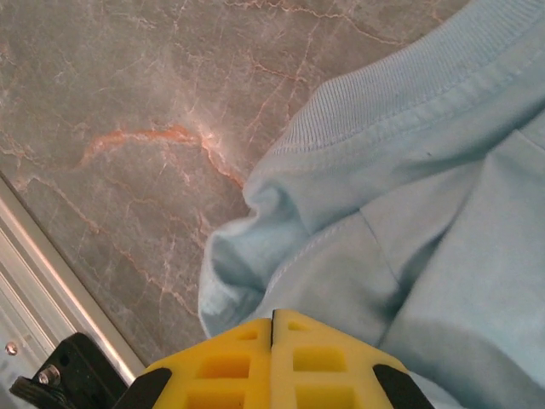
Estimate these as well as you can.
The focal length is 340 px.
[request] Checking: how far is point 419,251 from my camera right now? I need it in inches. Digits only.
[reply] 4.1
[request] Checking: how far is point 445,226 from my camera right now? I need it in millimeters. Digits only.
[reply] 100
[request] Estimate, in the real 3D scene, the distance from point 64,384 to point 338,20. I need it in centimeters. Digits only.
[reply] 26.0
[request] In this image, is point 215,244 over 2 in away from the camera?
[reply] Yes
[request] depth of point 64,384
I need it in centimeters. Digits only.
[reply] 21.6
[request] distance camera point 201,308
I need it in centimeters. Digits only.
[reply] 12.9
